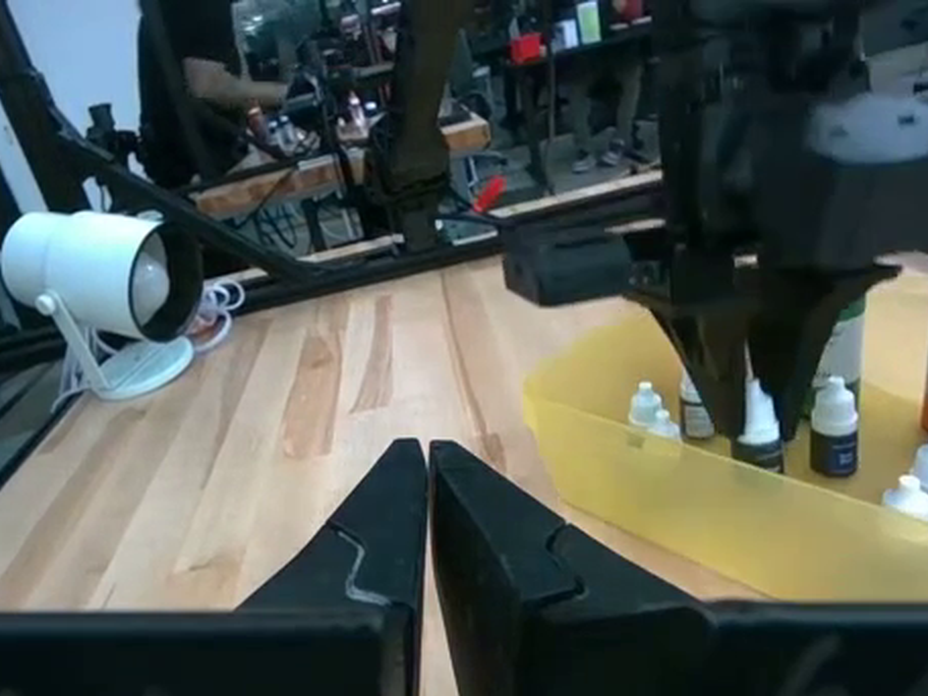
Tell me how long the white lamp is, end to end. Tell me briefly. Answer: 0.179 meters.
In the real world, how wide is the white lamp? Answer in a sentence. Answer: It's about 0.119 meters across.
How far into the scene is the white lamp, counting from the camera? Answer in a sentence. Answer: It's about 0.555 meters away.
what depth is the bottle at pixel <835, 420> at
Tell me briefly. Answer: Looks like 0.298 meters.
